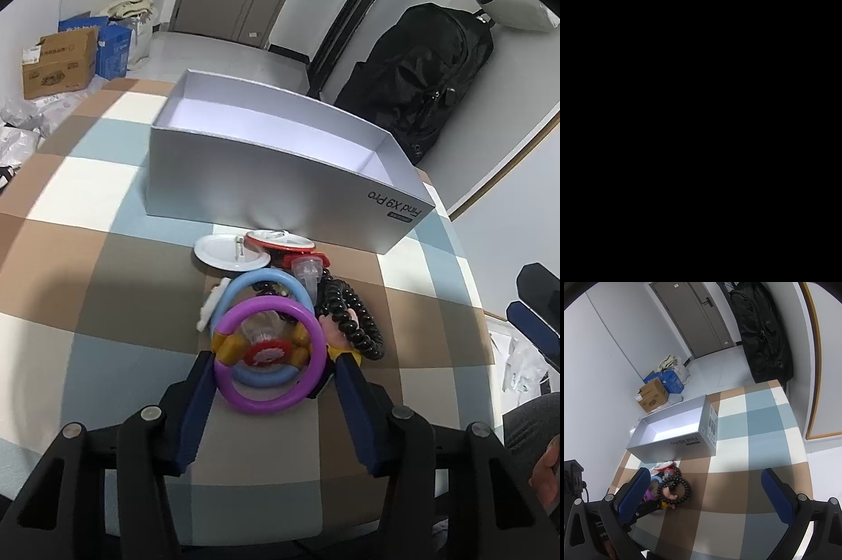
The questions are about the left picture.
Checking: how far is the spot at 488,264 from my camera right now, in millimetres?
552 mm
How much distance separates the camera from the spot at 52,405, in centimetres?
8.4 cm
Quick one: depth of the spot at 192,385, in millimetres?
88 mm
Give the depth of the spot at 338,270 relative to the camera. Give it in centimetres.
18.8 cm
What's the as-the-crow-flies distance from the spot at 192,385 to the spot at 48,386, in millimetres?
77 mm
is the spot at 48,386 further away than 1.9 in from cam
Yep
